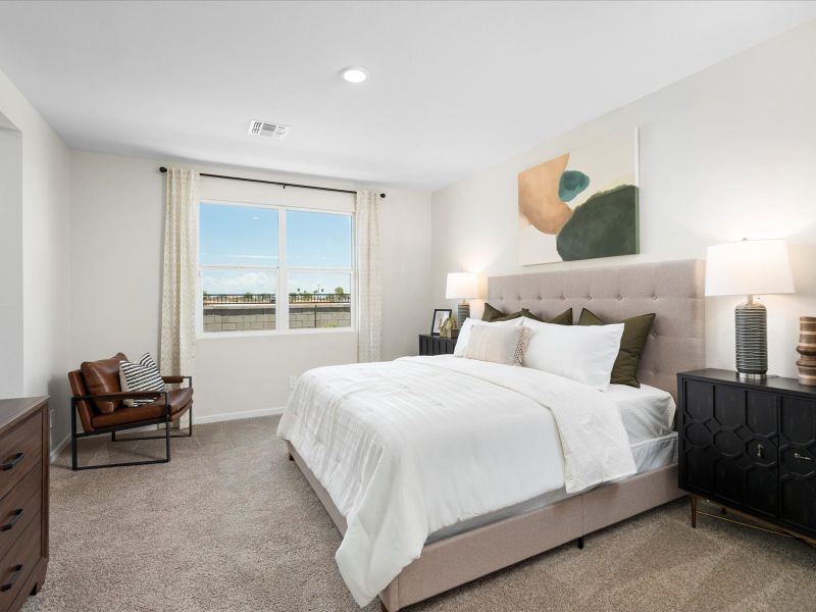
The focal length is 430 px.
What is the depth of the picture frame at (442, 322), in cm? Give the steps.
Edges: (441, 308), (441, 336)
Actual span ≈ 33.2 cm
Span in the image = 336 - 308 = 28 px
Distance from the camera = focal length * actual span / span in the image = 430 * 33.2 / 28 = 509.9 cm
